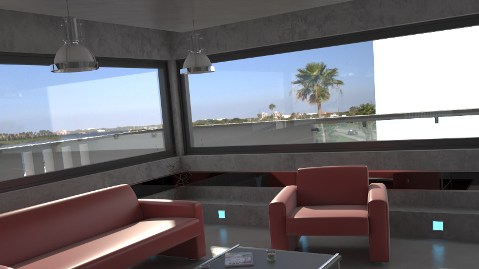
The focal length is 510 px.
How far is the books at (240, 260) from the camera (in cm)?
418.3
